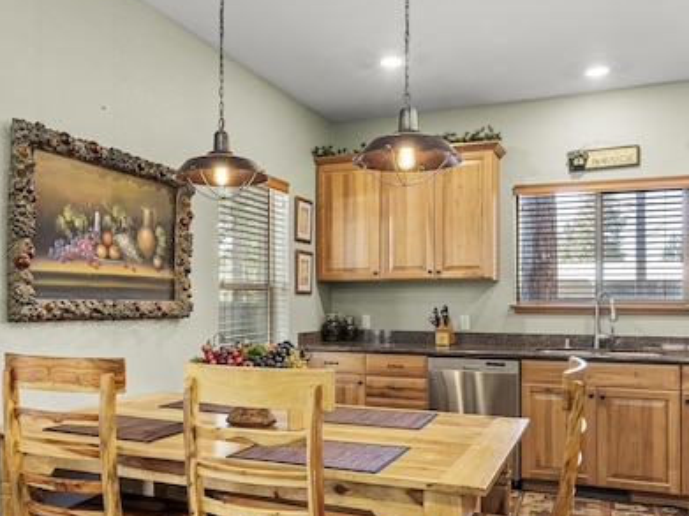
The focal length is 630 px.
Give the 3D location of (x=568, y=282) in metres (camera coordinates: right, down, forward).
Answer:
(1.68, 0.19, 4.71)

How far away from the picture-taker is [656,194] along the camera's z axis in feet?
14.8

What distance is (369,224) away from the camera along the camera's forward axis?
5.00m

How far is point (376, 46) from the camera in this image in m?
3.90

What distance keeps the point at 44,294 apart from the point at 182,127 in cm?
132

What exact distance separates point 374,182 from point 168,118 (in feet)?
6.31

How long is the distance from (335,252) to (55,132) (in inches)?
106

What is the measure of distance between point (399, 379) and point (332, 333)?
3.07 feet

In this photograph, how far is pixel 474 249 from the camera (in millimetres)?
4669

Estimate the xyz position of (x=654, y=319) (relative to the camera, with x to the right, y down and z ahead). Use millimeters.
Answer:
(2215, 443, 4441)

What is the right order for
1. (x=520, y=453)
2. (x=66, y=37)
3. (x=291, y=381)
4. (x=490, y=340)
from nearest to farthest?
1. (x=291, y=381)
2. (x=66, y=37)
3. (x=520, y=453)
4. (x=490, y=340)

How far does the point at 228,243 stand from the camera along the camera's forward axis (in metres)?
4.05

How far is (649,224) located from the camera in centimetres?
452

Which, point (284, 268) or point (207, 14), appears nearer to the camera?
point (207, 14)

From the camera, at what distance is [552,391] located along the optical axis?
404 centimetres

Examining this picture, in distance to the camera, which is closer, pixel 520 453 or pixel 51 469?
pixel 51 469

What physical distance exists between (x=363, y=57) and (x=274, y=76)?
0.71 metres

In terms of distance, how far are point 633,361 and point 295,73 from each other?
2.90 meters

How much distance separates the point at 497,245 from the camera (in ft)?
15.7

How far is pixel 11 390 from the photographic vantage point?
2.00 m

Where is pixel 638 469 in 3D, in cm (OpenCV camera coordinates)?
(184, 132, 384)

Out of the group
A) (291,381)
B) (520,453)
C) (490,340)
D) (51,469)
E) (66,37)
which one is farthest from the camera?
(490,340)

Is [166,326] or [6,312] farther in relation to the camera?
[166,326]
